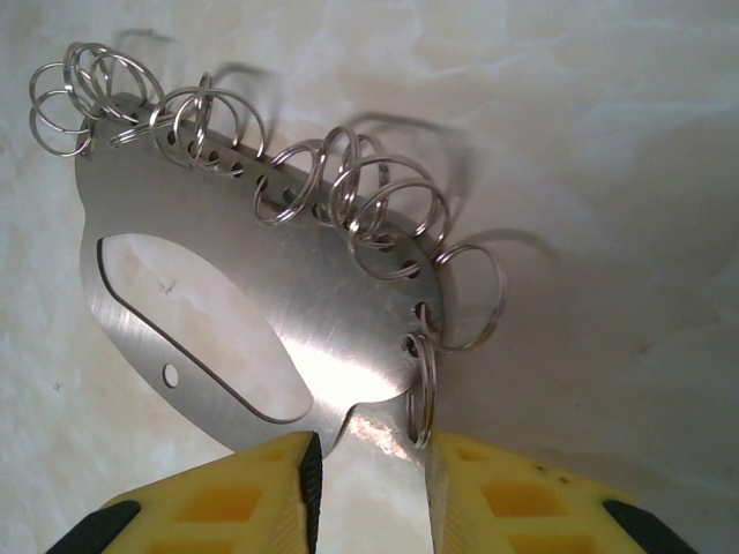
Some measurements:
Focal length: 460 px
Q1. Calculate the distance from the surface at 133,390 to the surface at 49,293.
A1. Roughly 64 millimeters.

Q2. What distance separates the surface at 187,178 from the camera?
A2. Roughly 138 millimeters from the viewpoint.

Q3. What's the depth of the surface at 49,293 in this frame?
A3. About 182 millimeters from the camera.

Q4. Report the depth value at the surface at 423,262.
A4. Roughly 100 millimeters.

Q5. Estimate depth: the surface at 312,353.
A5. 117 millimeters from the camera.

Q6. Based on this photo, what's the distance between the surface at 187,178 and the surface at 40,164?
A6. That's roughly 91 millimeters.

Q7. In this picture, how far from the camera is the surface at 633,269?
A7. Maybe 81 millimeters.

